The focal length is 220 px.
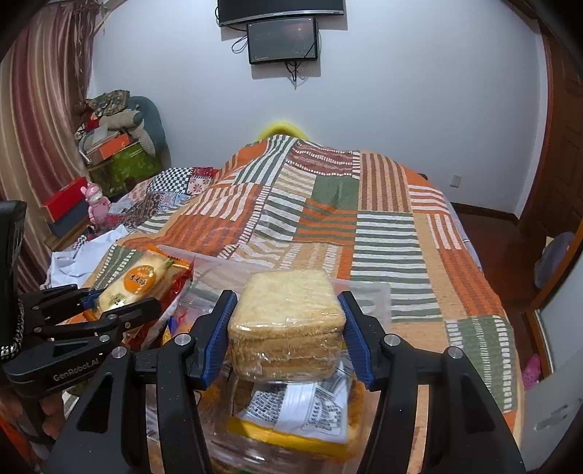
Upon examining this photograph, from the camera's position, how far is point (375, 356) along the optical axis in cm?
6.8

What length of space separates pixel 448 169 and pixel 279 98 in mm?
1256

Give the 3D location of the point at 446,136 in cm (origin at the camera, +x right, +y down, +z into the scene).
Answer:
(108.5, -70.7, 109.1)

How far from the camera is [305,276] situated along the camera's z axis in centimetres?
12.3

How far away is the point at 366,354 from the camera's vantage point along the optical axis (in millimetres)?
70

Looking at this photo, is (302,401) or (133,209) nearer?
(302,401)

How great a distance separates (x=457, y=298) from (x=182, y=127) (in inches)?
68.86

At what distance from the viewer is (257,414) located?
9.1 centimetres

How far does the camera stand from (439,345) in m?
0.172

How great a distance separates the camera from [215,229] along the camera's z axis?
419mm

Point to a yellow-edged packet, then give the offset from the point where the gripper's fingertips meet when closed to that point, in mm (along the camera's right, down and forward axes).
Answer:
[292, 412], offset (3, 49, -40)

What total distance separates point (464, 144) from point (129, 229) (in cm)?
196.6

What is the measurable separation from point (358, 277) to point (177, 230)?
358 mm

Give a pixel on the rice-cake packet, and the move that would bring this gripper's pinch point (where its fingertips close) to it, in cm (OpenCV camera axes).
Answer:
(135, 284), offset (-12.3, -0.2, 2.4)

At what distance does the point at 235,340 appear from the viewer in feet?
0.298

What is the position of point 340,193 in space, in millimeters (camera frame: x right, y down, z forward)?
(129, -113, 501)

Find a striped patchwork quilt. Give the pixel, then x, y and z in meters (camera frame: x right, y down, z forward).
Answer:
[346, 226], at (0.123, -0.031, 0.434)

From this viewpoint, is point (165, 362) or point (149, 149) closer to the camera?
point (165, 362)

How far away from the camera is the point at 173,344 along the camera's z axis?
0.071m

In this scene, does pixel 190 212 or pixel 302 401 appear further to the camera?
pixel 190 212
